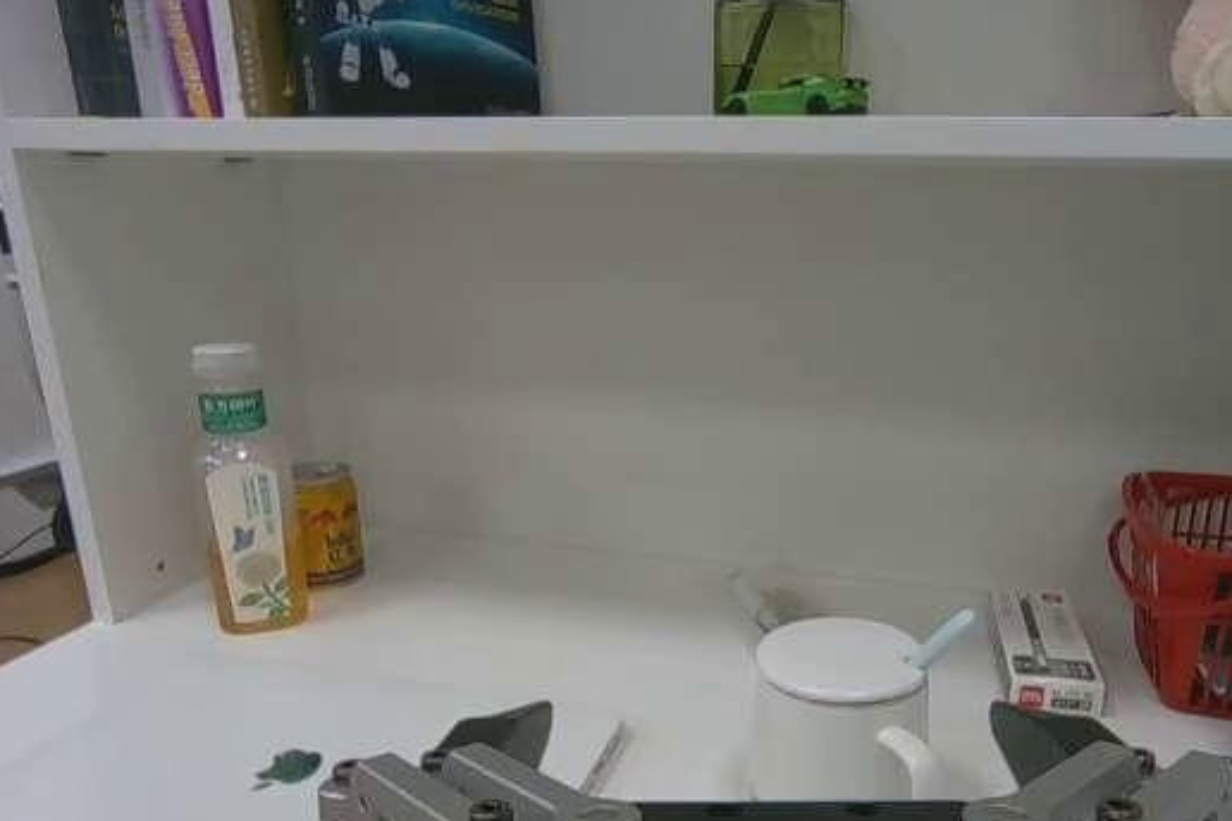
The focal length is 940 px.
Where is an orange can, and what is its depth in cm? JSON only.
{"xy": [328, 523], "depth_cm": 72.7}
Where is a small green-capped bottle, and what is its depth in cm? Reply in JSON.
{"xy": [784, 44], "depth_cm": 63.5}
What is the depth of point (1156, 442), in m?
0.693
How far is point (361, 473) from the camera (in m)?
0.869
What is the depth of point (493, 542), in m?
0.844
